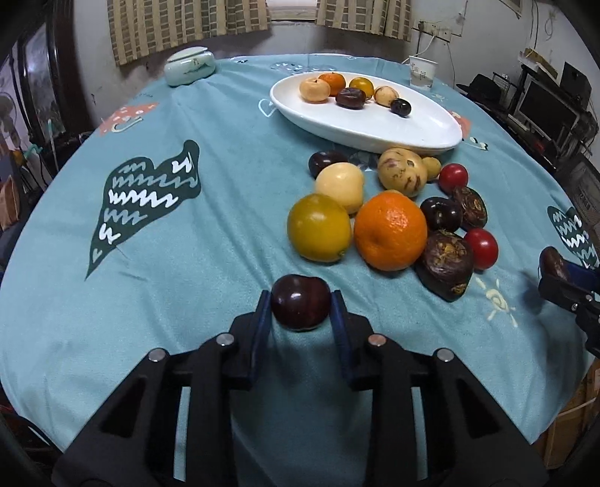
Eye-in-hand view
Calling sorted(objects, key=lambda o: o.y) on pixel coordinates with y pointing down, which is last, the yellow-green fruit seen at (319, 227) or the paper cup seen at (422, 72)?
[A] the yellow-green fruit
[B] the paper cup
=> [A]
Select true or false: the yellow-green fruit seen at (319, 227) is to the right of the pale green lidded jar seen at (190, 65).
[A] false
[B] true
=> [B]
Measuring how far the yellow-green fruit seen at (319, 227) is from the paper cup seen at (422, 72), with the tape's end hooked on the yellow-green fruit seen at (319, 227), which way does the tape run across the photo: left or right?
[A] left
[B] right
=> [B]
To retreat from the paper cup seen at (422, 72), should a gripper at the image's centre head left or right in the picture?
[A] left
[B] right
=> [A]
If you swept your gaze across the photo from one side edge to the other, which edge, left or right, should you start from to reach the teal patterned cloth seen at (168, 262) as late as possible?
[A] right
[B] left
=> [A]
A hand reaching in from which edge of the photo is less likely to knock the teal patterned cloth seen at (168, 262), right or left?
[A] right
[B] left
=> [A]
